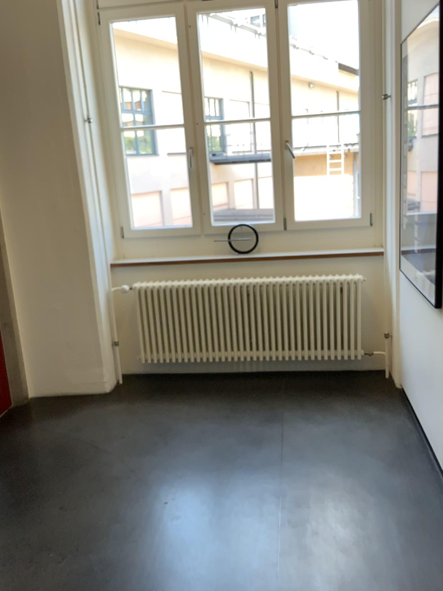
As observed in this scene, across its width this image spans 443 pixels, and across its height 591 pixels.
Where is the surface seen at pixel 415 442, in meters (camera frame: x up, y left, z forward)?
(-0.80, -1.06, 3.08)

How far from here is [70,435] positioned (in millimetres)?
3436

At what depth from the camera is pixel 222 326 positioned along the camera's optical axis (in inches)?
160

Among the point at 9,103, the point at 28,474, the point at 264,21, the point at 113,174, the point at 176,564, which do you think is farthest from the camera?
the point at 113,174

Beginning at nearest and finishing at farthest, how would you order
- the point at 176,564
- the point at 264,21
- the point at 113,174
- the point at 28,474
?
1. the point at 176,564
2. the point at 28,474
3. the point at 264,21
4. the point at 113,174

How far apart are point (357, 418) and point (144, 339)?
163 centimetres

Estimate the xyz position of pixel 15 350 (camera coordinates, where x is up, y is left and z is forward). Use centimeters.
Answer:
(-37, 141, 390)

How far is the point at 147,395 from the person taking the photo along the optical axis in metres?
3.99

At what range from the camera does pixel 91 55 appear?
3.88m

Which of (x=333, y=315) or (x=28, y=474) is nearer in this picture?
(x=28, y=474)

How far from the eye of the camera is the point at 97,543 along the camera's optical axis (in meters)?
2.43

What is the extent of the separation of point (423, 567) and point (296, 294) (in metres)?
2.09

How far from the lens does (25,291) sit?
12.8ft

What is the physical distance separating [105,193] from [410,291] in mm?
2266

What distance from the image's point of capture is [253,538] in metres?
2.39

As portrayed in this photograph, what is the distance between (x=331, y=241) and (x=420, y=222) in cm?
130

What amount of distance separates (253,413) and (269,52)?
8.01 feet

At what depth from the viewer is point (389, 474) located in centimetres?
279

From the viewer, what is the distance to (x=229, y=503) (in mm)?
2648

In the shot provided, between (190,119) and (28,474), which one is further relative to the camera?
(190,119)

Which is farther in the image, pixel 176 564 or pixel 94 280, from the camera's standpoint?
pixel 94 280

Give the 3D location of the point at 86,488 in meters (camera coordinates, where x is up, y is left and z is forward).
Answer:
(-0.96, 0.67, 2.85)

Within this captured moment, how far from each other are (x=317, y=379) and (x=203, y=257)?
1203 millimetres
